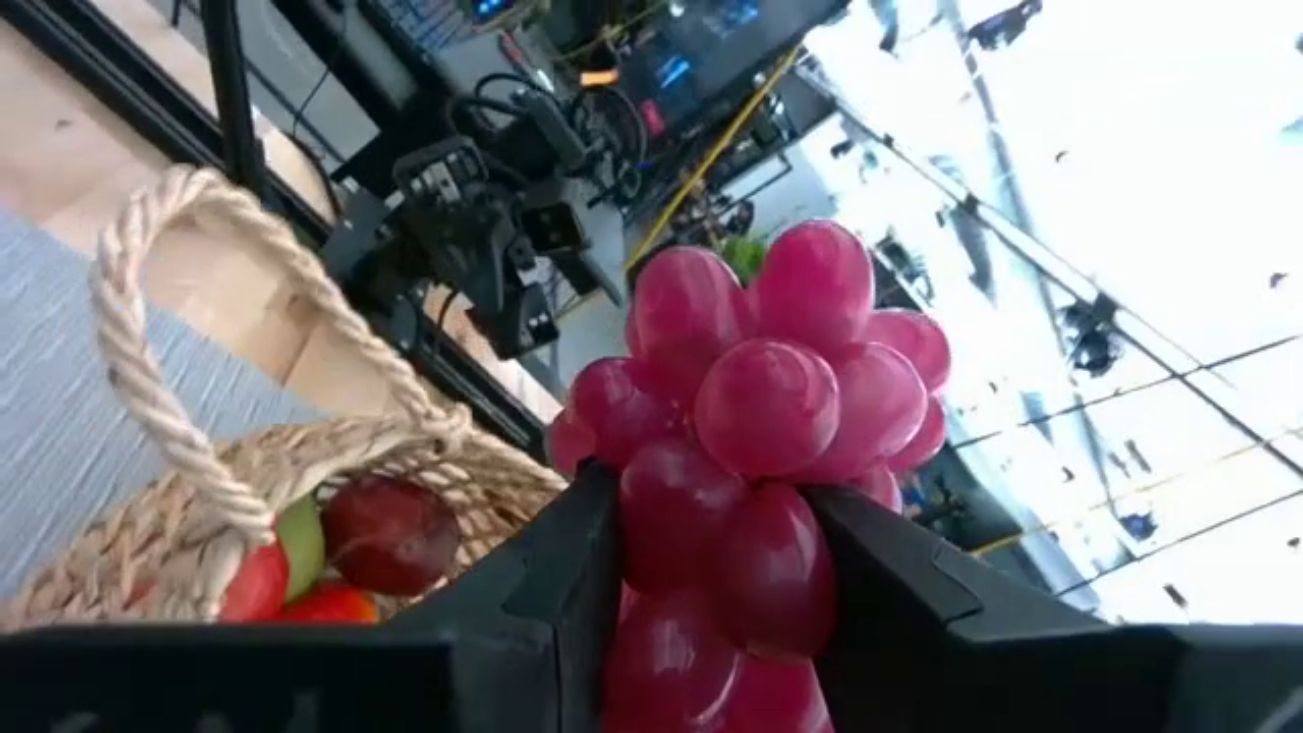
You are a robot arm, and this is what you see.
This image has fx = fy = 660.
> Starting at the camera, which would the arm touch after the shorter straight move, the green fruit seen at (300, 536) or the glossy red fruit seen at (681, 491)?
the glossy red fruit
> To guard the green fruit seen at (300, 536) against a sideways collision with the glossy red fruit seen at (681, 491), on which side of the green fruit seen at (300, 536) should a bumper go, left or right?
right
> If the green fruit seen at (300, 536) were nudged slightly to the left in the image, would the gap between it and the glossy red fruit seen at (681, 491) in the photo shrink?
no
> In the OpenGL convention, where the camera looks down the negative z axis, which object has a z value nearer to zero, the green fruit seen at (300, 536) or the glossy red fruit seen at (681, 491)?
the glossy red fruit
